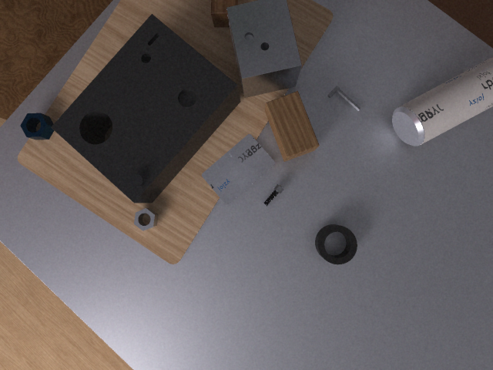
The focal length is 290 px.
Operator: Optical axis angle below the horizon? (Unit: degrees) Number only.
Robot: 85
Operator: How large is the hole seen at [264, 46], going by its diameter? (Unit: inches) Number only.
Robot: 0.4
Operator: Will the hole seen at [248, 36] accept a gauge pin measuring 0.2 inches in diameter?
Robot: yes
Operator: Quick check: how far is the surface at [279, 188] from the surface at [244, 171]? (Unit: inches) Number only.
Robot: 2.0
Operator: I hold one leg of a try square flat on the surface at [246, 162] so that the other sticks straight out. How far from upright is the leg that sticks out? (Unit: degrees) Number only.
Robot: 0
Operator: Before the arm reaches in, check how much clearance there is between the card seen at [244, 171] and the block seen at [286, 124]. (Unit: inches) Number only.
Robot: 0.4
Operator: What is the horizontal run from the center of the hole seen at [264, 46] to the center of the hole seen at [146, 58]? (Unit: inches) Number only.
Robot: 5.5
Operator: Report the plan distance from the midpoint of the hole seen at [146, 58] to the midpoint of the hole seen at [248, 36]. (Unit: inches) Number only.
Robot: 4.9
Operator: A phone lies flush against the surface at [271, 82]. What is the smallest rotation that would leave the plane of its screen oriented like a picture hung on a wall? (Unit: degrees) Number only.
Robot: 0
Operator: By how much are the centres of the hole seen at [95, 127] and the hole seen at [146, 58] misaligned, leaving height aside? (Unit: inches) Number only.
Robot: 4.0
